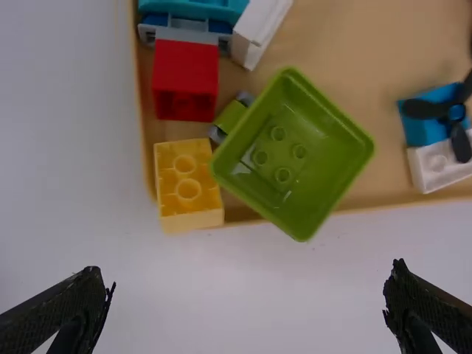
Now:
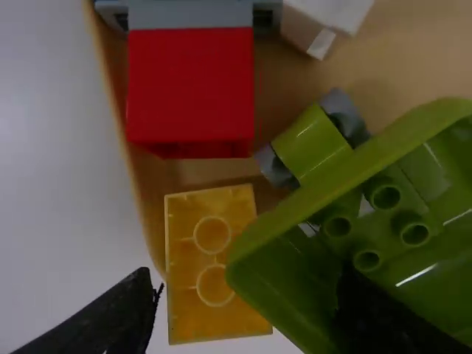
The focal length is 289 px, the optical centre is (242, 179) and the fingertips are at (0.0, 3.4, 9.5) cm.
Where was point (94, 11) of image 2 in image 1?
[136, 30]
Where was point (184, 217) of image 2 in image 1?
[169, 156]
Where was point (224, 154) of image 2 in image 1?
[194, 116]
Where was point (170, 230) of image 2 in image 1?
[159, 163]
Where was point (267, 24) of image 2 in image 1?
[225, 49]
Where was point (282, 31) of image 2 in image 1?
[232, 53]
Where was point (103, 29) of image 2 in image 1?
[137, 40]
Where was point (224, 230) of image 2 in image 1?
[192, 164]
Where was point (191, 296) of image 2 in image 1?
[173, 199]
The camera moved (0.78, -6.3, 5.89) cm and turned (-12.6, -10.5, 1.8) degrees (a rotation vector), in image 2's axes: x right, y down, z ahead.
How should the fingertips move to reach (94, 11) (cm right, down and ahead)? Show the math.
Match in image 1: (136, 30)
Lens distortion: small
Without the rotation = (136, 30) rotated by (12.6, 10.5, -1.8) degrees = (176, -48)
Shift in x = 176 - 94 = 82 px
Pixels from centre = 176 - 242 = -66 px
Depth = (focal length * move right - pixels from centre * move ahead) / shift = (289 * 0.78 - (-66) * 5.89) / 82 = (225.42 - (-388.74)) / 82 = 614.16 / 82 = 7.5 cm
Right of the camera = (x - centre x) * depth / focal length = (94 - 242) * 7.5 / 289 = -3.8 cm
Down from the camera = (y - centre y) * depth / focal length = (11 - 179) * 7.5 / 289 = -4.4 cm
Offset = (right, down, depth) - fingertips = (-3.8, -4.4, 7.5) - (0.0, 3.4, 9.5) = (-3.8, -7.8, -2.0) cm
Between the fingers? no
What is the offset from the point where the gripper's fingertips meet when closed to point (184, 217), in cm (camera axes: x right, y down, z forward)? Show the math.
Match in image 1: (169, 156)
Lens distortion: small
Without the rotation = (169, 156) rotated by (12.6, 10.5, -1.8) degrees = (220, 93)
Shift in y = 93 - 217 = -124 px
Pixels from centre = 93 - 179 = -86 px
Depth = (focal length * move down - pixels from centre * move ahead) / shift = (289 * (-6.3) - (-86) * 5.89) / (-124) = (-1820.7 - (-506.54)) / (-124) = -1314.16 / (-124) = 10.6 cm
Right of the camera = (x - centre x) * depth / focal length = (184 - 242) * 10.6 / 289 = -2.1 cm
Down from the camera = (y - centre y) * depth / focal length = (217 - 179) * 10.6 / 289 = 1.4 cm
Offset = (right, down, depth) - fingertips = (-2.1, 1.4, 10.6) - (0.0, 3.4, 9.5) = (-2.1, -2.0, 1.1) cm
Between the fingers? no
